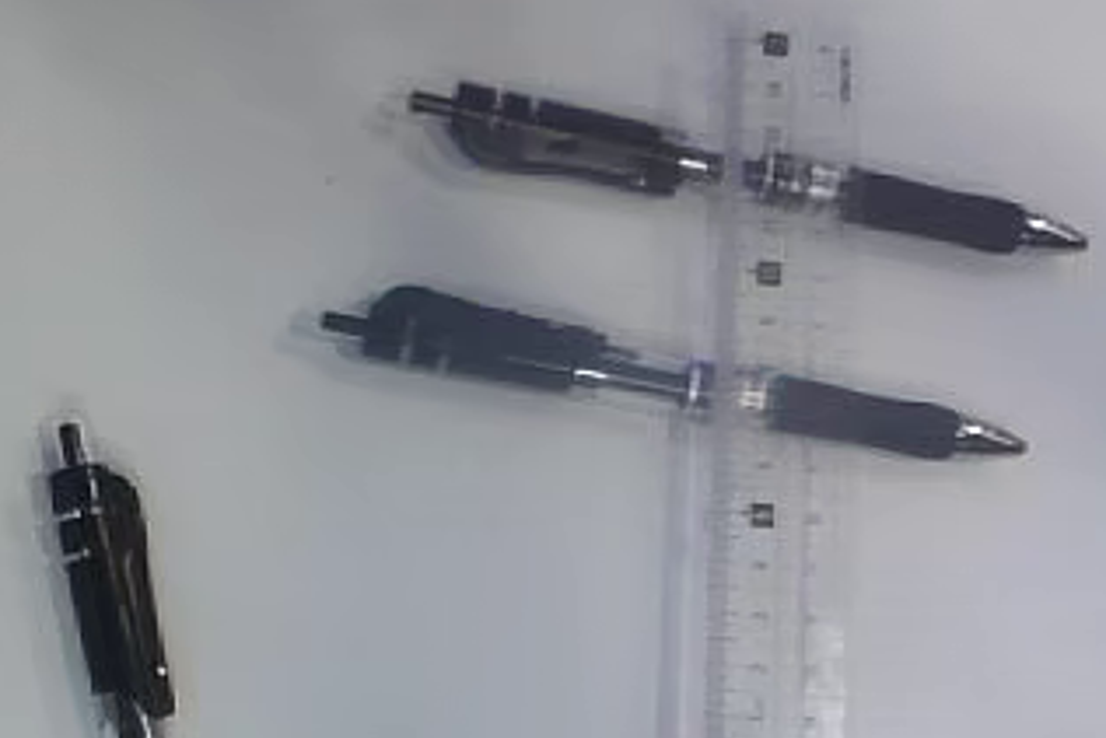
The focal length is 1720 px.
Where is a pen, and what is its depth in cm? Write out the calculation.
Pixel: (418, 327)
Edges: (332, 311), (1017, 435)
Apparent size = sqrt((1017 - 332)^2 + (435 - 311)^2) = 696 px
True size: about 14.3 cm
Distance from the camera = focal length * true size / apparent size = 1720 * 14.3 / 696 = 35.3 cm
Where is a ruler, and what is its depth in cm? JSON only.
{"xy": [778, 494], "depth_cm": 34.8}
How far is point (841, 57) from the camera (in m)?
0.361
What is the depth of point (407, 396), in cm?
34.2
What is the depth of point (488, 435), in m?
0.343
